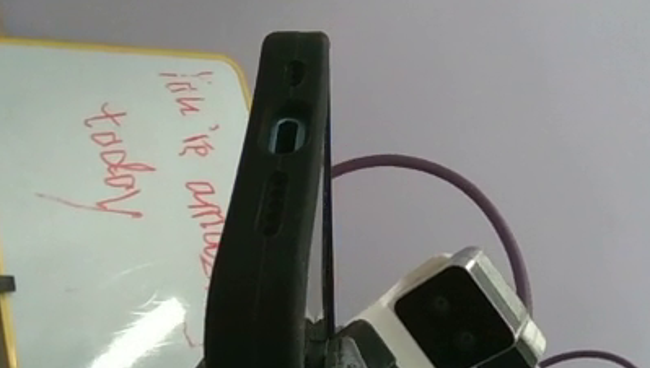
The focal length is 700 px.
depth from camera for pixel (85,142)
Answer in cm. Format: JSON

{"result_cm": 64.2}

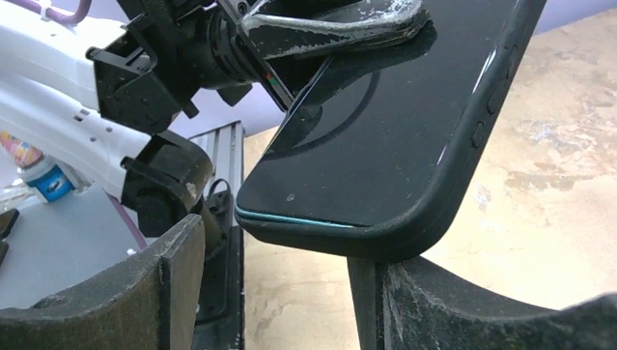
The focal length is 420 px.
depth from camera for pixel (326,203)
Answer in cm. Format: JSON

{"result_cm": 11.0}

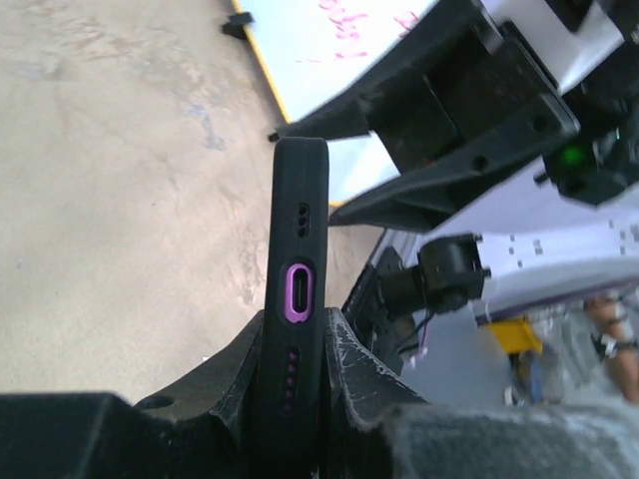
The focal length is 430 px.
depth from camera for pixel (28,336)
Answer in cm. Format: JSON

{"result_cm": 26.4}

